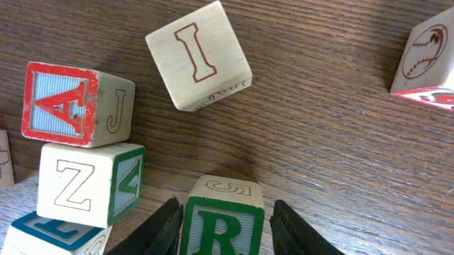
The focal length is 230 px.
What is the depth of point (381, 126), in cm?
11.0
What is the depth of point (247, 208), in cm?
8.4
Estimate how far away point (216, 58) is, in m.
0.083
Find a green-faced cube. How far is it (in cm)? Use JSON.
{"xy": [224, 213], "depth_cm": 8.4}
